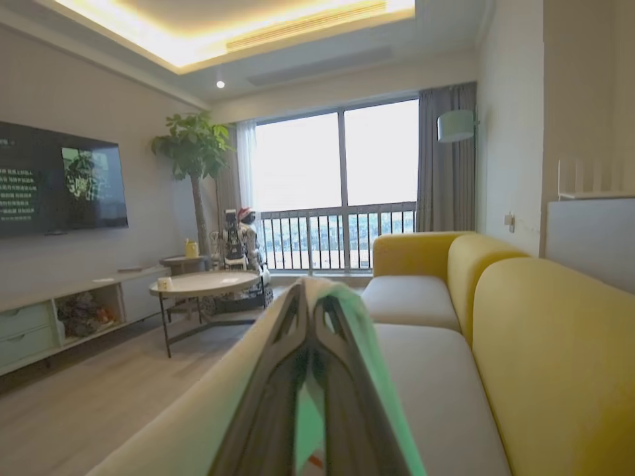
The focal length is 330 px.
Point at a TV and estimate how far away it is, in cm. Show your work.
Position in the image: (28, 179)
Opposite edges: (23, 126), (31, 234)
Size in pixels = sqrt((31 - 23)**2 + (234 - 126)**2) = 108 px
True size ~ 70.8 cm
Distance from the camera = focal length * true size / size in pixels = 330 * 70.8 / 108 = 216.3 cm
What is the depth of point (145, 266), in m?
2.958
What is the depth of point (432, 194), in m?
3.160
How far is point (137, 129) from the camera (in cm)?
299.8
